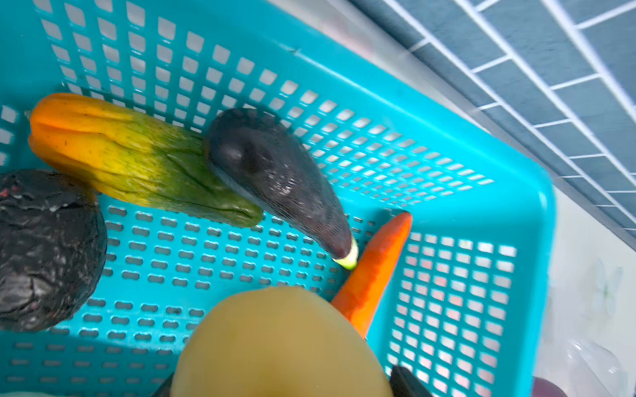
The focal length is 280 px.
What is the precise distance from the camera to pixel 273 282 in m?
0.215

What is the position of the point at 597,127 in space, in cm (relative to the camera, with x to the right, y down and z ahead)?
(30.4, -7.1, 35.3)

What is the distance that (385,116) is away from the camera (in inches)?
5.77

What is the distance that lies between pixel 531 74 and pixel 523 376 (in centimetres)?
25.7

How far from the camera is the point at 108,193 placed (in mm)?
140

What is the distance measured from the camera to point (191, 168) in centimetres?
14.9

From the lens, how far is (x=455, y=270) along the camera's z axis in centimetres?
23.7

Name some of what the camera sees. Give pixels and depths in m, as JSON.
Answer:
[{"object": "carrot", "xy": [378, 265], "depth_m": 0.232}]

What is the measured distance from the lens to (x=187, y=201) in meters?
0.151

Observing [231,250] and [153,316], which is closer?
[153,316]

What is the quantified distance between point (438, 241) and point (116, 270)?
0.246 meters

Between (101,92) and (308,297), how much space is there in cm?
14.7

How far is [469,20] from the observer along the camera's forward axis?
0.879ft

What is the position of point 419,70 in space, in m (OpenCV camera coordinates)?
(0.101, -0.121, 0.310)

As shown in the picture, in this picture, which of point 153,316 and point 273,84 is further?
point 153,316

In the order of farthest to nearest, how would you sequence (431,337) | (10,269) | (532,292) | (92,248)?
(431,337)
(532,292)
(92,248)
(10,269)

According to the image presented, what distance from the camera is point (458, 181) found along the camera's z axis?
0.205 m

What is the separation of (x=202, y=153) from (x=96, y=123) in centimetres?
5.1
